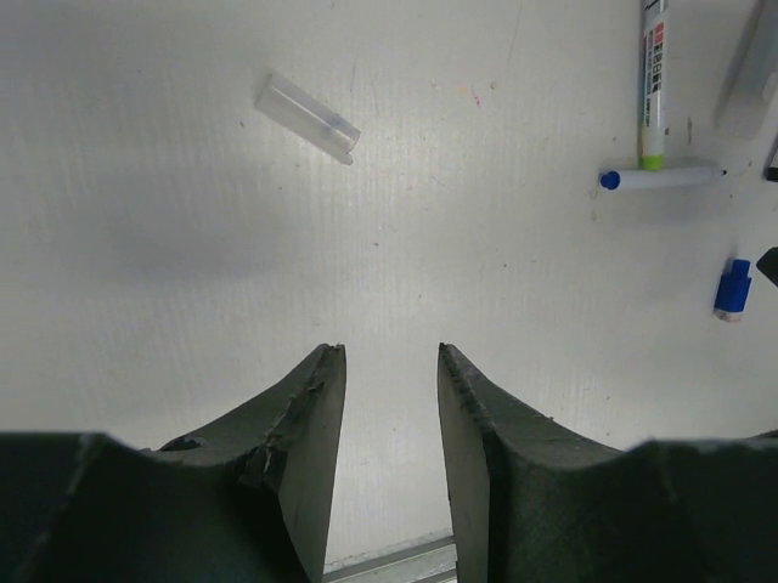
How far off is the blue pen cap at [736, 282] from whoever took this picture?
Roughly 11.7 inches.

From the image, estimate how long the blue pen cap at [736, 282] really is.
I'd put the blue pen cap at [736, 282] at 1.3 inches.

